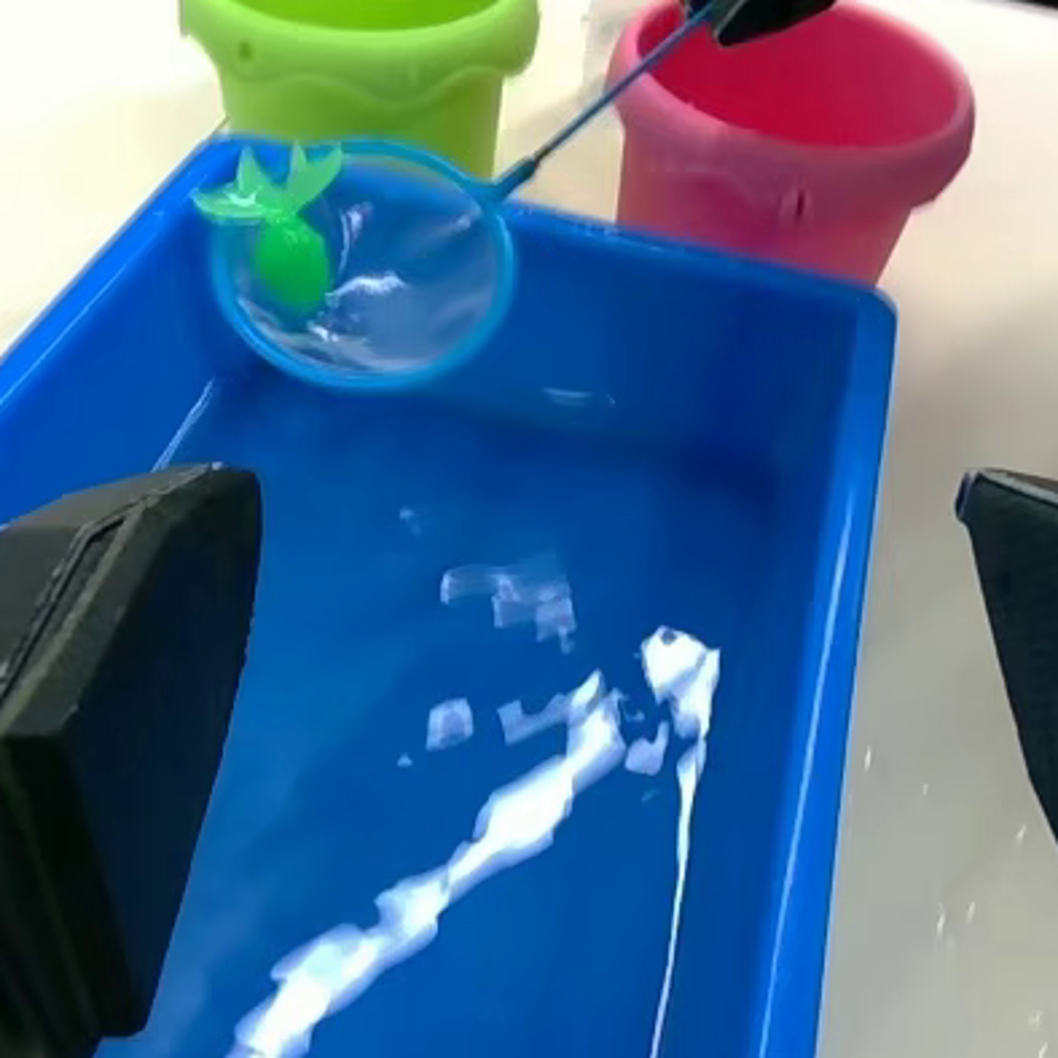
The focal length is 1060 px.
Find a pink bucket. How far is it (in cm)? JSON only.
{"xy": [790, 149], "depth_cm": 28.2}
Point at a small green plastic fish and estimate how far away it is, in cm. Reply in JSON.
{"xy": [291, 256], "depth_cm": 27.4}
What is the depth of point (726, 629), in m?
0.281
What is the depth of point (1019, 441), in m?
0.355
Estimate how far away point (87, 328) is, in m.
0.249
